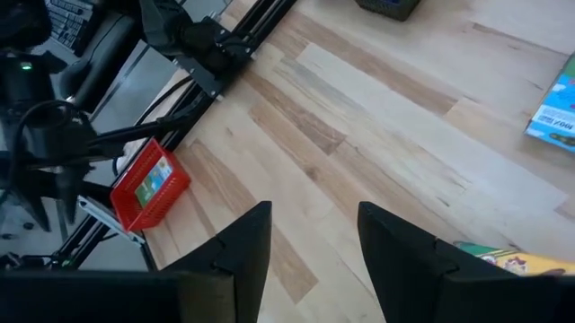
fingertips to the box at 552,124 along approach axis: 19.3 cm
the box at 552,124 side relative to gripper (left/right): right
